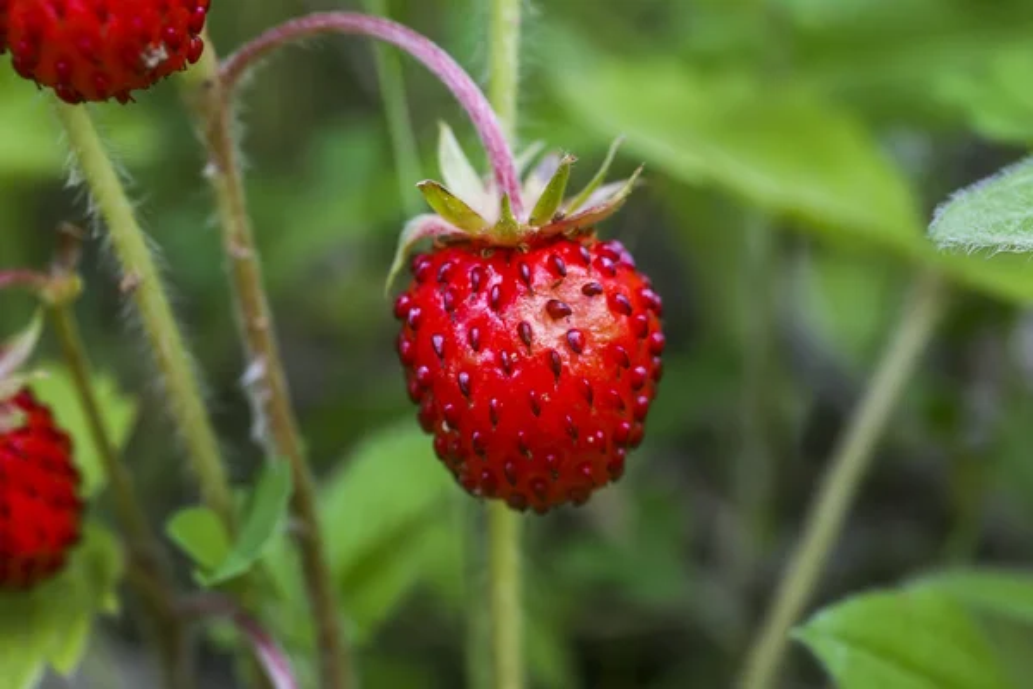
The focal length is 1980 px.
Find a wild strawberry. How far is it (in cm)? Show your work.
Pixel: (529, 341)
Edges: (446, 131), (553, 503)
Size in pixels = √((553 − 446)² + (503 − 131)²) = 387 px
Real size ≈ 1.7 cm
Distance from the camera = focal length × real size / size in pixels = 1980 × 1.7 / 387 = 8.7 cm
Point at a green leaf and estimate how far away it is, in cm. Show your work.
Pixel: (746, 142)
Edges: (556, 69), (918, 214)
Size in pixels = √((918 − 556)² + (214 − 69)²) = 390 px
Real size ≈ 2.6 cm
Distance from the camera = focal length × real size / size in pixels = 1980 × 2.6 / 390 = 13.2 cm
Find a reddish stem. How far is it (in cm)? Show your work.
Pixel: (410, 47)
Edges: (276, 26), (510, 150)
Size in pixels = √((510 − 276)² + (150 − 26)²) = 265 px
Real size ≈ 1.1 cm
Distance from the camera = focal length × real size / size in pixels = 1980 × 1.1 / 265 = 8.2 cm
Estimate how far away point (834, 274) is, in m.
0.18
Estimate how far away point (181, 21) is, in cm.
7.9
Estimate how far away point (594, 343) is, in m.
0.09
